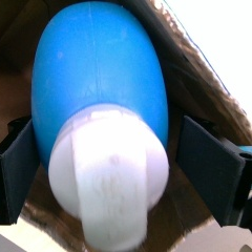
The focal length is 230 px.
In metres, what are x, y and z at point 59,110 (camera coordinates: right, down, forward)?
(-0.021, -0.005, 0.069)

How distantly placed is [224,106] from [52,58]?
0.223 feet

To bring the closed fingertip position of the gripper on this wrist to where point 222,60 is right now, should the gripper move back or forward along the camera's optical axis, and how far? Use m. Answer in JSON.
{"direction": "forward", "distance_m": 0.149}

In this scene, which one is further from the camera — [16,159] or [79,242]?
[79,242]

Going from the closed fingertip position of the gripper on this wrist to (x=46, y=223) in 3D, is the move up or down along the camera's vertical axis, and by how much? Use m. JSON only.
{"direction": "down", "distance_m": 0.033}

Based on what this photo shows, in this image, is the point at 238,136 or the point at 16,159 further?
the point at 238,136

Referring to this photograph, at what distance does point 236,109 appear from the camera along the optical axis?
0.10 m

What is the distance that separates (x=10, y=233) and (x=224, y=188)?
342 mm

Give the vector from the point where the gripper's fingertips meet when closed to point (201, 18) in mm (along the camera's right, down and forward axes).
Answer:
(82, -115, 128)

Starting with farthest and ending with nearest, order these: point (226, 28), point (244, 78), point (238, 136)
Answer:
point (244, 78)
point (226, 28)
point (238, 136)

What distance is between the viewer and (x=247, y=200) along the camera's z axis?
7.7 centimetres

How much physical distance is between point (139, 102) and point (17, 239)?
0.35 metres

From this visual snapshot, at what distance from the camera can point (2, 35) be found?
0.20 m

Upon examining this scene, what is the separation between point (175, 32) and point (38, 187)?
0.08 m

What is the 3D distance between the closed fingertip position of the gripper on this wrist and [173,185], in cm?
5.0

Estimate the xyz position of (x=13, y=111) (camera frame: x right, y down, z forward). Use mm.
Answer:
(-73, -9, 138)

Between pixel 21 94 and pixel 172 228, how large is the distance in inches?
5.56

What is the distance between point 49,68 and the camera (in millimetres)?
74

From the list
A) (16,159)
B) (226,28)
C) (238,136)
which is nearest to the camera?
(16,159)

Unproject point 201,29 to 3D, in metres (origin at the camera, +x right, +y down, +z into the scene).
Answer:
(0.075, -0.098, 0.246)

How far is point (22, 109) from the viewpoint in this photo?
153 millimetres

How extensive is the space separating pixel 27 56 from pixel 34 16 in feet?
0.12

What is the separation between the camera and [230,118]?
0.09m

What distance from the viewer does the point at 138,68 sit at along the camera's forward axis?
75mm

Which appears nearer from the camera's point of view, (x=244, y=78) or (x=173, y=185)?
(x=173, y=185)

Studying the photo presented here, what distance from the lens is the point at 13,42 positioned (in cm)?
20.4

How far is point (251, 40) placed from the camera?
0.854ft
